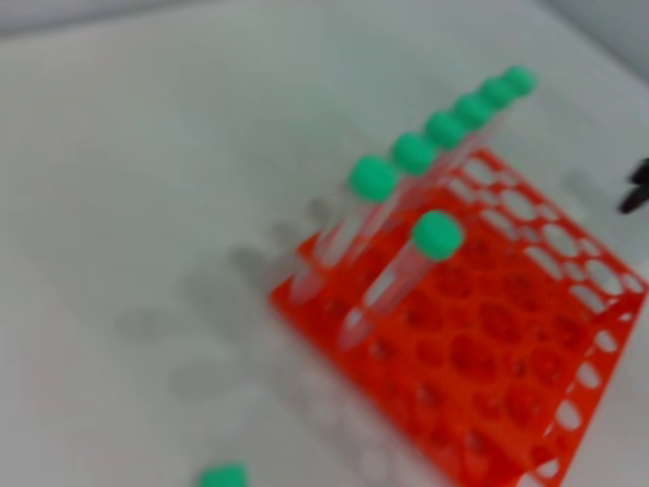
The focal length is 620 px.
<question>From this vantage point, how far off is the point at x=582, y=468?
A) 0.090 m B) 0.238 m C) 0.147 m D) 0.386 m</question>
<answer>D) 0.386 m</answer>
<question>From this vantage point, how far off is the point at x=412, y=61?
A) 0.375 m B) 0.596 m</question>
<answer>B) 0.596 m</answer>
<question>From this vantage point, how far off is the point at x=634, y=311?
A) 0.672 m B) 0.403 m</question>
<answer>B) 0.403 m</answer>
